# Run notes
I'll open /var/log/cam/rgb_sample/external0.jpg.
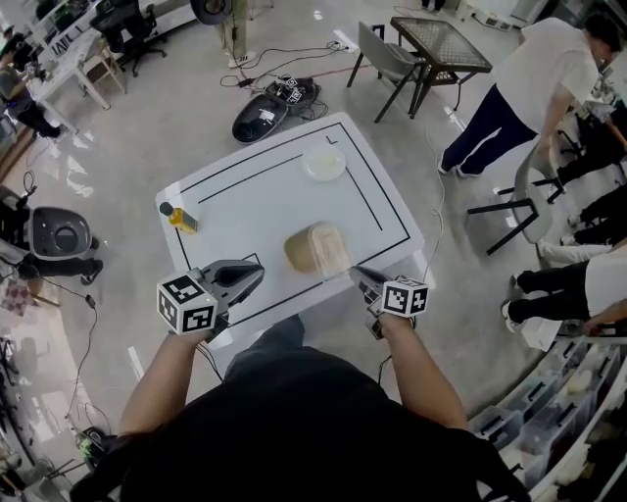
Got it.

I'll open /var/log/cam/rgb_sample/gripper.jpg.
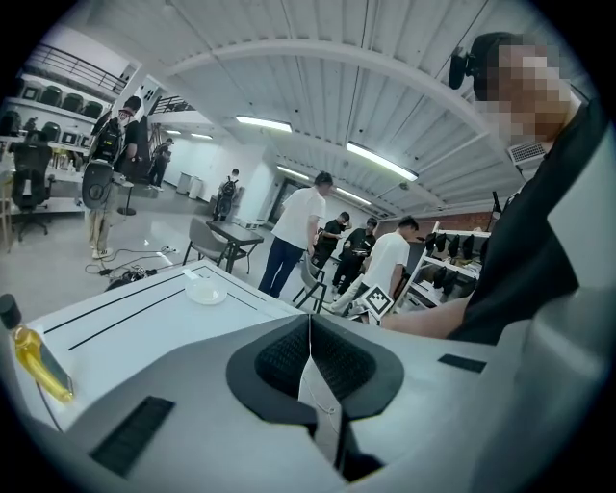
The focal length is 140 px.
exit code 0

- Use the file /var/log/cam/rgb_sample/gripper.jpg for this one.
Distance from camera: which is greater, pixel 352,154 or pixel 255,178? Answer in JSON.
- {"result": "pixel 255,178"}
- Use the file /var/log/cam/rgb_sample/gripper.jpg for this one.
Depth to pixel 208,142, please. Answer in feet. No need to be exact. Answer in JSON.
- {"result_ft": 14}
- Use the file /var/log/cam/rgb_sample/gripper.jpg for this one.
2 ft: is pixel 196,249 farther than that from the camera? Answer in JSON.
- {"result": true}
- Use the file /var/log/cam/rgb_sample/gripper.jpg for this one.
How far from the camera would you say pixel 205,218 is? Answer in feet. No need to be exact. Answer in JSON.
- {"result_ft": 13}
